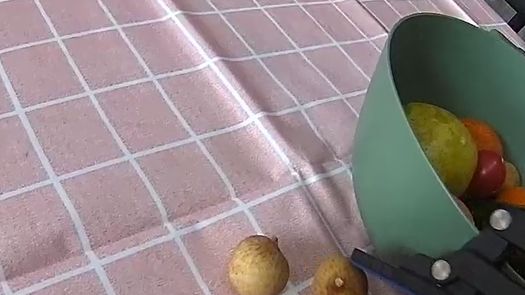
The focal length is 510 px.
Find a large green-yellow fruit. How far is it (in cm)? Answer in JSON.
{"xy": [447, 142], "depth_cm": 23.2}
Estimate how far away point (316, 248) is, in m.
0.248
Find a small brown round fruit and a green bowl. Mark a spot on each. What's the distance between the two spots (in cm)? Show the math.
Small brown round fruit: at (255, 269), depth ≈ 21.0 cm
Green bowl: at (454, 64), depth ≈ 28.9 cm
Gap across the image ≈ 18.5 cm
Depth gap = 28.9 - 21.0 = 7.9 cm
Straight-line distance = √(gap across the image² + depth gap²) = √(18.5² + 7.9²) = 20.1 cm
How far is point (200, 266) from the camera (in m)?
0.227
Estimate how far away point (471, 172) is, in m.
0.238
